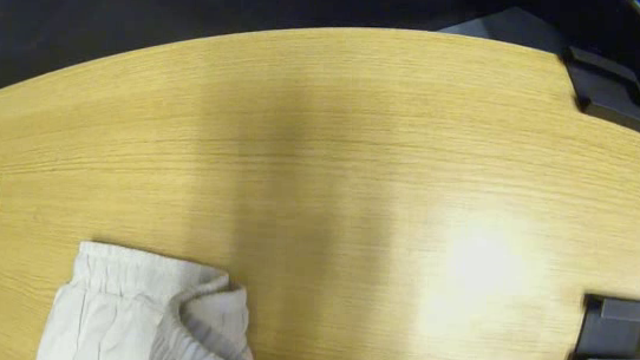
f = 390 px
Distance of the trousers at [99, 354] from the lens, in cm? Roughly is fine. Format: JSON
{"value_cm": 21}
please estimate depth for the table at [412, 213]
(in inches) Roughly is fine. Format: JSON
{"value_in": 9}
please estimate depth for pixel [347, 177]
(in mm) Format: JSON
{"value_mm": 232}
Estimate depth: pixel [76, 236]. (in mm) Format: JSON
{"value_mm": 242}
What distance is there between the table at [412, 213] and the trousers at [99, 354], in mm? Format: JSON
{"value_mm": 245}
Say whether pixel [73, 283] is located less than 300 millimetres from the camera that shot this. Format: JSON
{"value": true}
